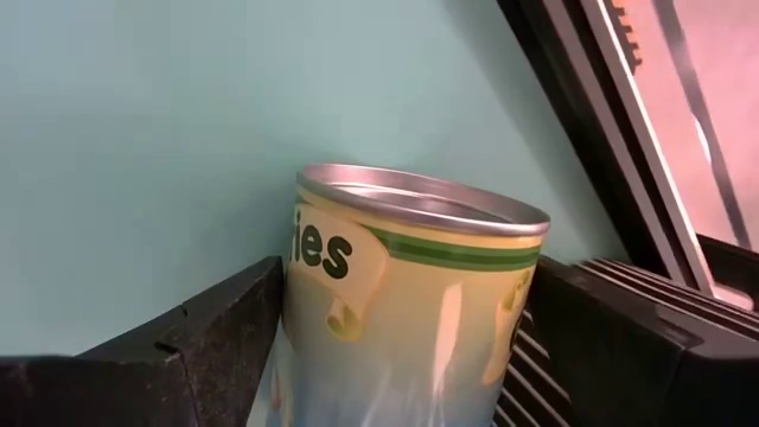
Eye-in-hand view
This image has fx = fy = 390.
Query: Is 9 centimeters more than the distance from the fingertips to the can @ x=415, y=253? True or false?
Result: true
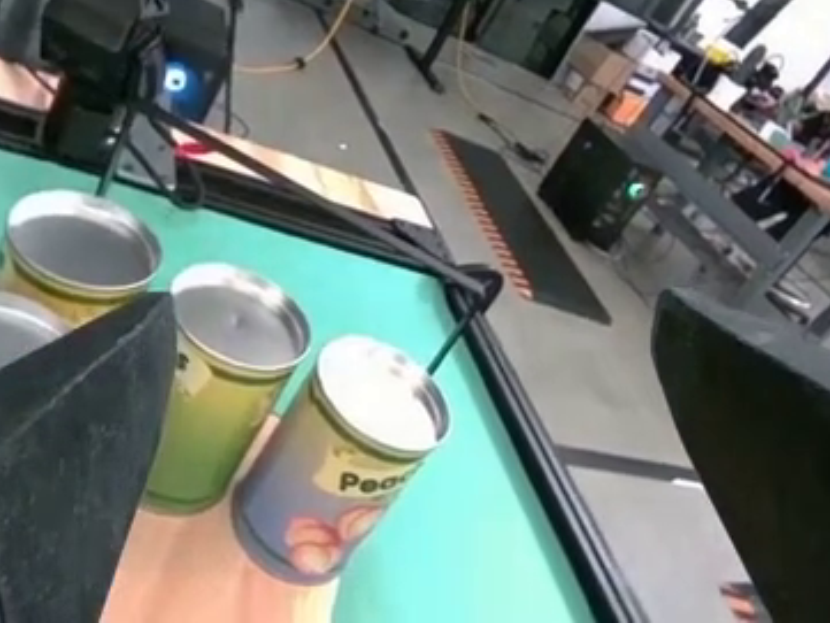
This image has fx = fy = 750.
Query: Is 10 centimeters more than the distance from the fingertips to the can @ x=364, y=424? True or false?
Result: false
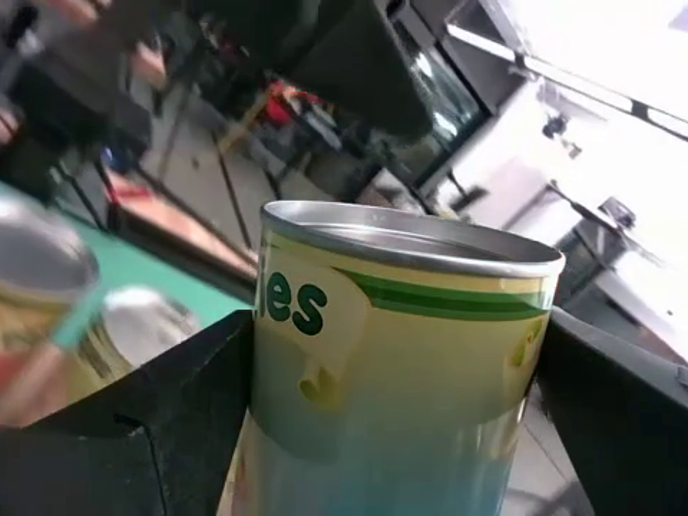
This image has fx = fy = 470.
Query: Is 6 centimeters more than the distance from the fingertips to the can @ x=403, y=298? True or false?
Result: true
